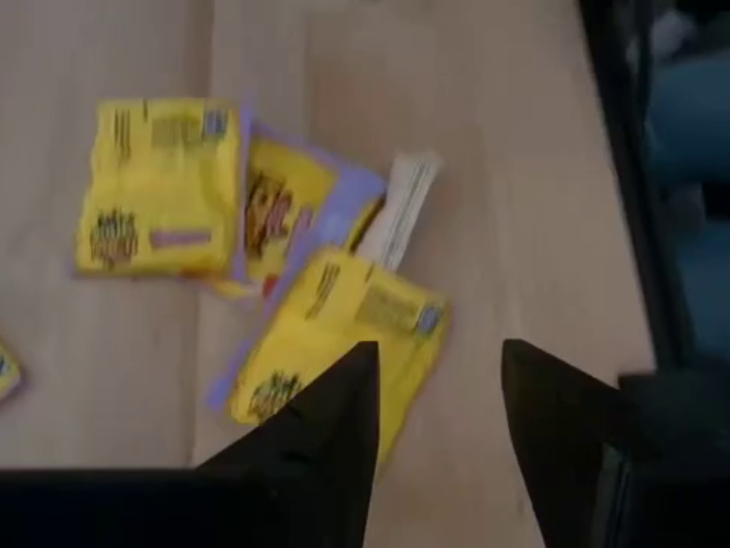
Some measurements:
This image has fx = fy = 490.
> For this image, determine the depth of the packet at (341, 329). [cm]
20.1
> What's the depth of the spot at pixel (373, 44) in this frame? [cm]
25.5
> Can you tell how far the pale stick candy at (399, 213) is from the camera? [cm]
22.2
